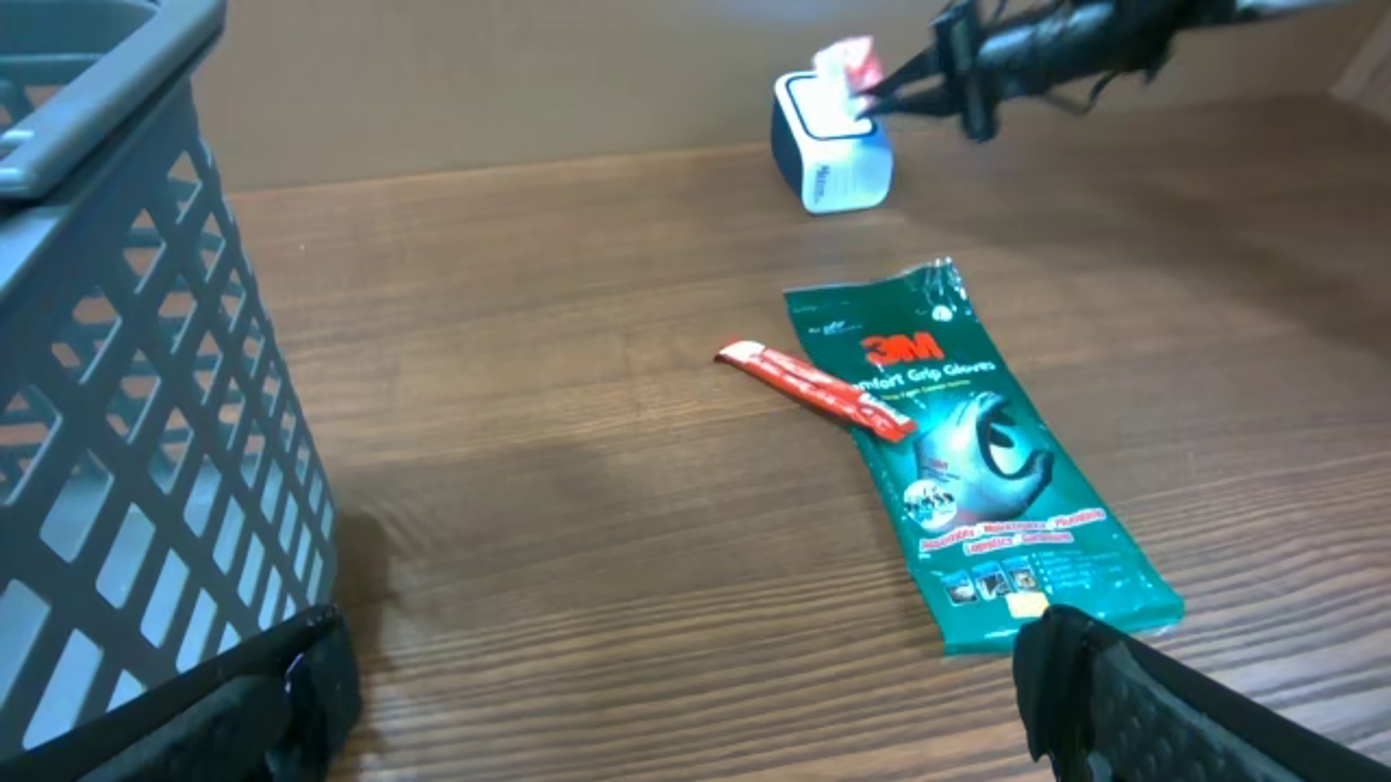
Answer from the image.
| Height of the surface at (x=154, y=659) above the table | 15.9 centimeters |
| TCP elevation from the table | 25.9 centimeters |
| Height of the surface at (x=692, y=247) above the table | 0.0 centimeters |
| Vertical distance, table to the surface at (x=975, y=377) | 1.6 centimeters |
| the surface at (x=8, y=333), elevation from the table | 25.2 centimeters |
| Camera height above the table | 35.0 centimeters |
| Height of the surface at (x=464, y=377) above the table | 0.0 centimeters |
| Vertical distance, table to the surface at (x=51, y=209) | 26.5 centimeters |
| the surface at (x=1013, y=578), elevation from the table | 2.0 centimeters |
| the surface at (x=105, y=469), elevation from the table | 20.3 centimeters |
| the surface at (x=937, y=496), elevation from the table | 1.6 centimeters |
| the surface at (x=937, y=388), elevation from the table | 1.5 centimeters |
